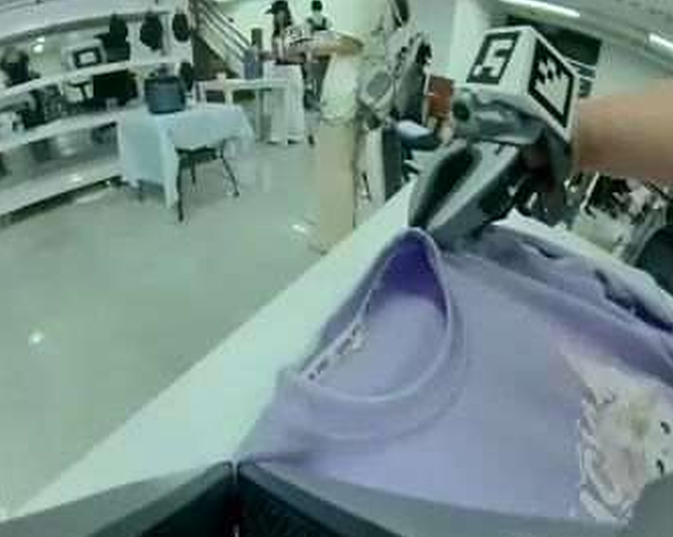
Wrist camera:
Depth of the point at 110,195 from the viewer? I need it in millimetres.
2061 mm
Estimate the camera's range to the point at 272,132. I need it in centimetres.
359.4 cm
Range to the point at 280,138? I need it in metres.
3.602 m
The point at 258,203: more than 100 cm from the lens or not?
Yes
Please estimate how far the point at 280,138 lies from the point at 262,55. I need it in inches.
37.9 in
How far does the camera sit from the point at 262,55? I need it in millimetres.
2997 mm
